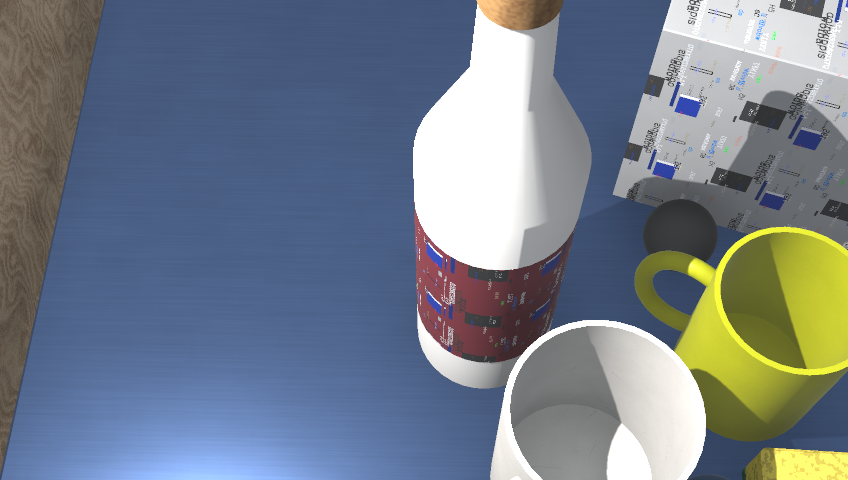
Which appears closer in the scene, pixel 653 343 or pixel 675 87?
pixel 653 343

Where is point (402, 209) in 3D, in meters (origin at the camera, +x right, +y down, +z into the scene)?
(-0.013, -0.019, 0.643)

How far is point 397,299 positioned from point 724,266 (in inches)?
7.70

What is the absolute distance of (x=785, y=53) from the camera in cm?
49.9

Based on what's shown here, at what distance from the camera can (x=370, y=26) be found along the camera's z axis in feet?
2.335

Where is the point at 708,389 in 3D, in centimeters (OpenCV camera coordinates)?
(14.9, 7.8, 54.3)

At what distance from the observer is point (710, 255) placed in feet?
1.966

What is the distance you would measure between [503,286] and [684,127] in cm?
16.6

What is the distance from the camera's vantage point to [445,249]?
456mm

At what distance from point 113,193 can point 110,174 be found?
1.5cm

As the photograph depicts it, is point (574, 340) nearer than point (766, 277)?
Yes

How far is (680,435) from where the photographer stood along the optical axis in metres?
0.494

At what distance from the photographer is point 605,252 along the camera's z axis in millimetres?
628

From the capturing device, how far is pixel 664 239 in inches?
23.30

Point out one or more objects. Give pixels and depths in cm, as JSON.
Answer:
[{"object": "mug", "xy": [772, 315], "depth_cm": 59.4}]

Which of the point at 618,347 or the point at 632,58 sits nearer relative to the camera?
the point at 618,347

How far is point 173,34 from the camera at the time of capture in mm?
709

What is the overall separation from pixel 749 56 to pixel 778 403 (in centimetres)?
17.2
